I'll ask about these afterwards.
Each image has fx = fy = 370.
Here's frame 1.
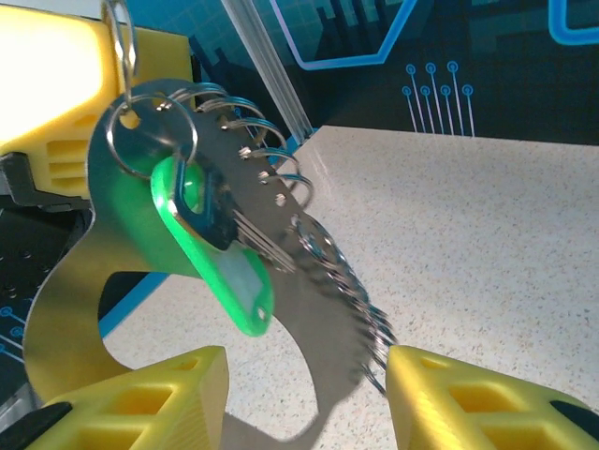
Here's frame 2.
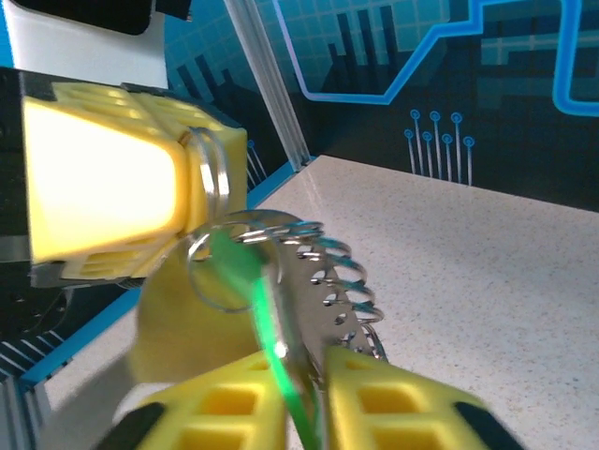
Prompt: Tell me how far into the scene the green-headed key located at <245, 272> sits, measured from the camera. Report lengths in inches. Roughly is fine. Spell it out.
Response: Three inches

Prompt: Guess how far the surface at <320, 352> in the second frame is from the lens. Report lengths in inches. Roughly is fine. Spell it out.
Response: Four inches

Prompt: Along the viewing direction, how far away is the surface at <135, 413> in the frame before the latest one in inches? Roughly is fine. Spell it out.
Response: Three inches

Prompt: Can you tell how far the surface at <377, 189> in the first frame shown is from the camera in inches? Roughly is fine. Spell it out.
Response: Twenty-five inches

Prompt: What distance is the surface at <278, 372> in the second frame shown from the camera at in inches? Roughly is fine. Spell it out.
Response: Three inches

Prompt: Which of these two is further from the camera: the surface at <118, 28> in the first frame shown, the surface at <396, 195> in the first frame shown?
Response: The surface at <396, 195> in the first frame shown

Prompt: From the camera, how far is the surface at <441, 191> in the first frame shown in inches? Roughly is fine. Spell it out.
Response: Twenty-two inches

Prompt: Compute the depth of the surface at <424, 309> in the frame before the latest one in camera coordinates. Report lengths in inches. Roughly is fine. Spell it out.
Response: Seventeen inches

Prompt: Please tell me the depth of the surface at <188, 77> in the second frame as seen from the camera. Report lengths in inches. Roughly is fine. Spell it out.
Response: Twenty-eight inches

